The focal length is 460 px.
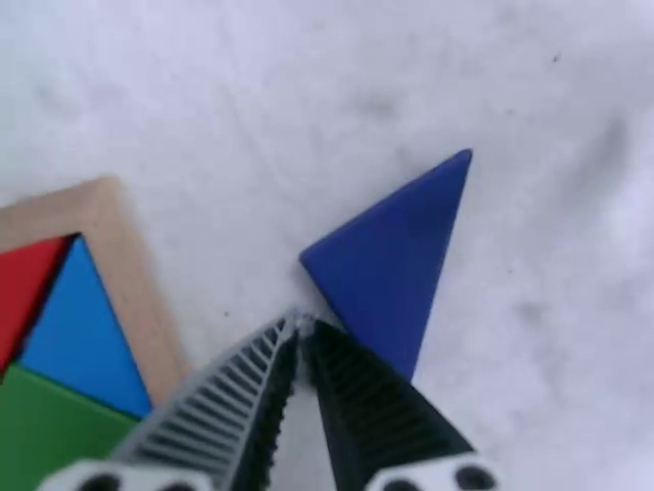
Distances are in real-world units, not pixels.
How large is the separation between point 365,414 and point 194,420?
0.033 meters

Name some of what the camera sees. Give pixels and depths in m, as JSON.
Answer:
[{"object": "light blue triangle", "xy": [77, 331], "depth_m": 0.105}, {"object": "dark blue triangle", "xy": [393, 256], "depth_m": 0.108}, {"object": "wooden tray", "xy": [123, 265], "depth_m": 0.104}]

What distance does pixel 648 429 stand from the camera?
12.6 centimetres

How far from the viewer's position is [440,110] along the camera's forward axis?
0.358 feet

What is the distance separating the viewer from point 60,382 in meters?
0.107

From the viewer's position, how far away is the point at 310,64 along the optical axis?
0.348ft

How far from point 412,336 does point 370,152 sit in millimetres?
45

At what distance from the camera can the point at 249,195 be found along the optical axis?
11.1cm

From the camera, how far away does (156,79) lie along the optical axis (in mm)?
105

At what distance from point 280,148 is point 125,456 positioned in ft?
0.230

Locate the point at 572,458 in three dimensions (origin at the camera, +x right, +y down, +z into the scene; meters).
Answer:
(0.067, 0.058, 0.126)

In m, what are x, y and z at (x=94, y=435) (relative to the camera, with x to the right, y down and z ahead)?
(-0.054, 0.044, 0.108)

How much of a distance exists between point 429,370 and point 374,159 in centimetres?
5.6

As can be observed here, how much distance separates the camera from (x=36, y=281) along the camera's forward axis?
4.06 inches

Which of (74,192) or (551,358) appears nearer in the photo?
(74,192)

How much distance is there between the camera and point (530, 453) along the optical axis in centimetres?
12.6
